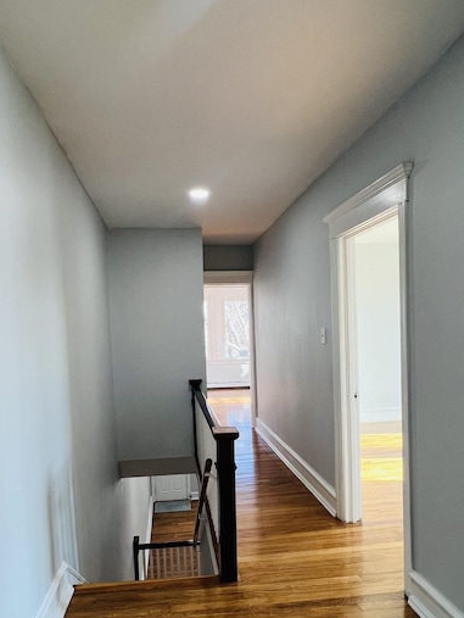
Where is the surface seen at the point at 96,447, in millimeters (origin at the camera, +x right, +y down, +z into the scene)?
(-1107, 1141, 3538)

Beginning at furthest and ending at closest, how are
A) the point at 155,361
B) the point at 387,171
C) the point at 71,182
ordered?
the point at 155,361 > the point at 71,182 > the point at 387,171

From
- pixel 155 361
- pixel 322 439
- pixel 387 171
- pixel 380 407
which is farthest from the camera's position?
pixel 380 407

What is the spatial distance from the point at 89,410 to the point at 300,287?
83.8 inches

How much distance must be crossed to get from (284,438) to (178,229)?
2612 mm

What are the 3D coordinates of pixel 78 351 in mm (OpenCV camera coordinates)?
(-1059, 302, 3029)

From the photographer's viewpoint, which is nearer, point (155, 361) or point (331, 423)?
point (331, 423)

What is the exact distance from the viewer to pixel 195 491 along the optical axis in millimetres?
6615

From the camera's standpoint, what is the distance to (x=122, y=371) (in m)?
5.08

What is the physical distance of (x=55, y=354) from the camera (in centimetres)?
234

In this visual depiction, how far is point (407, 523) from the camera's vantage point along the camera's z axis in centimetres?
225

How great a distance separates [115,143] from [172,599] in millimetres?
2567

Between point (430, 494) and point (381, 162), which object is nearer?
point (430, 494)

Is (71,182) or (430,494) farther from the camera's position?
(71,182)

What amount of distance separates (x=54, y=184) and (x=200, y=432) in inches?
112

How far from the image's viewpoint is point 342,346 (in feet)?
10.6

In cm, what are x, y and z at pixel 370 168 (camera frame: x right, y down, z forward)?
(80, -80, 273)

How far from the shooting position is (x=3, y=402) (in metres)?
1.51

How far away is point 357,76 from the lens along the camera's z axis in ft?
7.04

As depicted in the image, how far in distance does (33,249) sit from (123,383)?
3.28 metres

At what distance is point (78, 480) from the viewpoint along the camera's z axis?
2724 mm

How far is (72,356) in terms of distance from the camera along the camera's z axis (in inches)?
111

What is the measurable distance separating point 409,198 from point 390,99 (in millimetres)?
538
